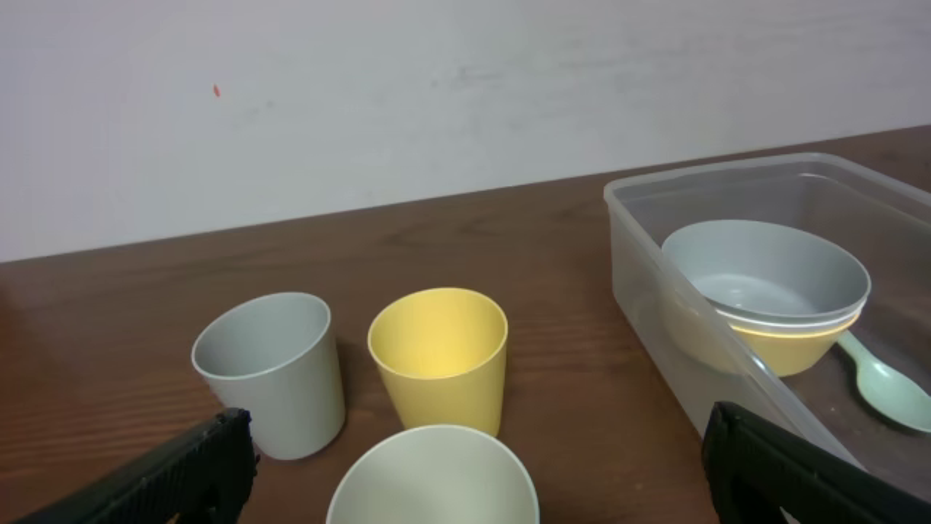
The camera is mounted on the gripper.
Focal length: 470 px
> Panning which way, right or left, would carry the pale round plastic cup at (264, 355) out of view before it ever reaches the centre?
right
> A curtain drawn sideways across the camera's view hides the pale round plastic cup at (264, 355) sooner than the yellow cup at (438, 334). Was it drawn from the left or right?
left
